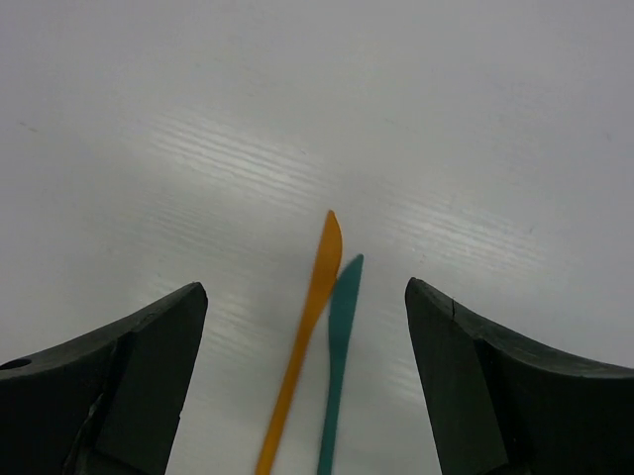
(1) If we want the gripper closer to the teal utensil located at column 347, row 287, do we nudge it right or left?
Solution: right
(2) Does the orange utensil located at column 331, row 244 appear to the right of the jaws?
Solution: Yes
